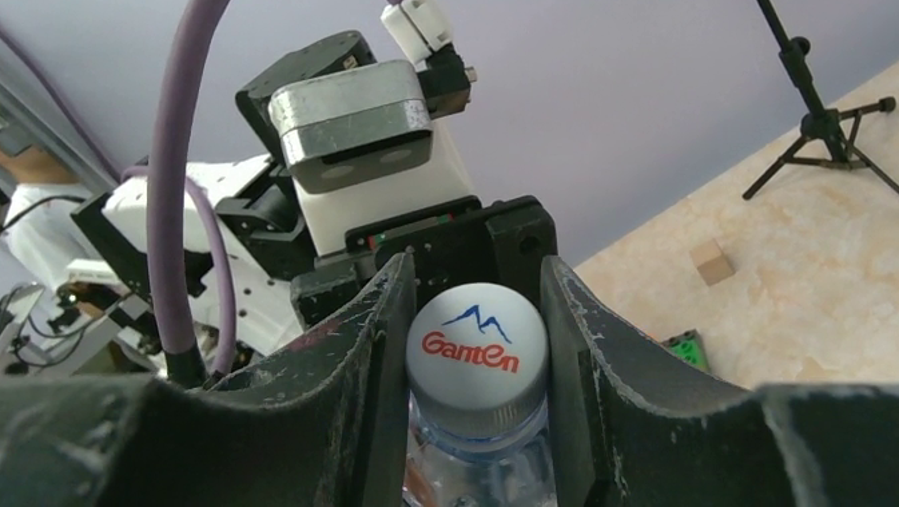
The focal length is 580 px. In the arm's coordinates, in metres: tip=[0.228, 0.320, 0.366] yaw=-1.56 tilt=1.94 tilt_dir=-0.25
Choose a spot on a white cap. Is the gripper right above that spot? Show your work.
White cap: pixel (476, 359)
Spot straight below the gripper: below the image
Error right in the image ≈ 0.001 m
Error up in the image ≈ -0.038 m, ignoring height (the point only appears above the landing spot because of the viewpoint)
Image right, in the arm's axes = (cos(yaw), sin(yaw)) = (cos(-1.56), sin(-1.56)) = (0.011, -1.000)
Image up, in the arm's axes = (-sin(yaw), cos(yaw)) = (1.000, 0.011)
Move = error right × image right + error up × image up = 0.001 × (0.011, -1.000) + (-0.038) × (1.000, 0.011) = (-0.038, -0.001) m
Target = tip + move = (0.228, 0.320) + (-0.038, -0.001) = (0.190, 0.319) m
Distance to move = √((-0.038)² + (-0.001)²) = 0.038 m
Lined up (within 0.02 m)? 0.038 ≥ 0.02, so no
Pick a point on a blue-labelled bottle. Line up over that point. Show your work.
Blue-labelled bottle: pixel (480, 460)
Spot straight below the gripper: below the image
Error right in the image ≈ -0.010 m
Error up in the image ≈ -0.044 m, ignoring height (the point only appears above the landing spot because of the viewpoint)
Image right, in the arm's axes = (cos(yaw), sin(yaw)) = (cos(-1.56), sin(-1.56)) = (0.011, -1.000)
Image up, in the arm's axes = (-sin(yaw), cos(yaw)) = (1.000, 0.011)
Move = error right × image right + error up × image up = -0.010 × (0.011, -1.000) + (-0.044) × (1.000, 0.011) = (-0.044, 0.010) m
Target = tip + move = (0.228, 0.320) + (-0.044, 0.010) = (0.184, 0.330) m
Distance to move = √((-0.044)² + 0.010²) = 0.045 m
Already lined up (within 0.02 m)? 0.045 ≥ 0.02, so no
